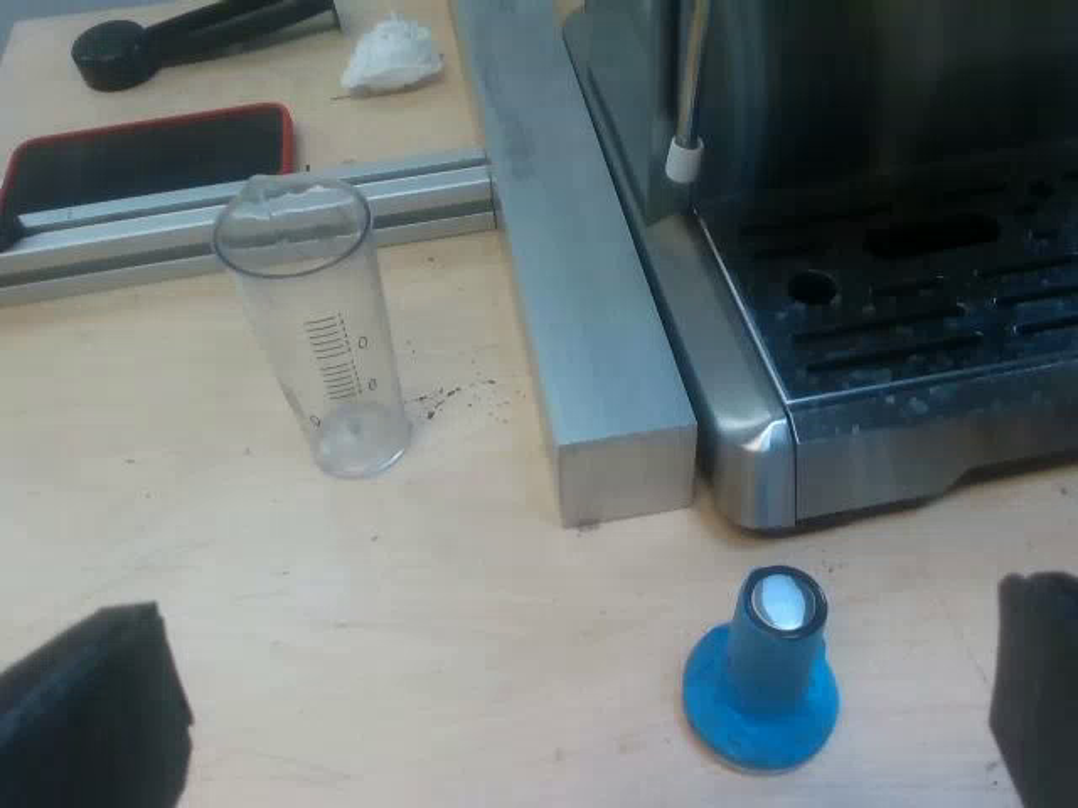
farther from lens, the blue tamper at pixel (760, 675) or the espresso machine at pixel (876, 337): the espresso machine
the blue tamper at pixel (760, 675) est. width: 1.9 inches
